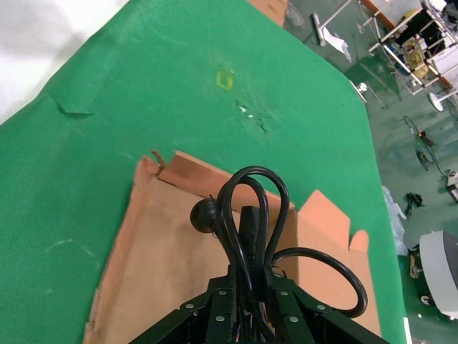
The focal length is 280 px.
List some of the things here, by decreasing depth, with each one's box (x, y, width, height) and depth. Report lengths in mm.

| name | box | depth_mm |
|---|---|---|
| black power adapter | [418, 130, 17, 17] | 3401 |
| white cloth | [322, 27, 29, 35] | 3162 |
| clear plastic bag | [286, 2, 19, 25] | 2808 |
| white cloth | [0, 0, 127, 124] | 333 |
| brown cardboard box | [83, 152, 297, 192] | 292 |

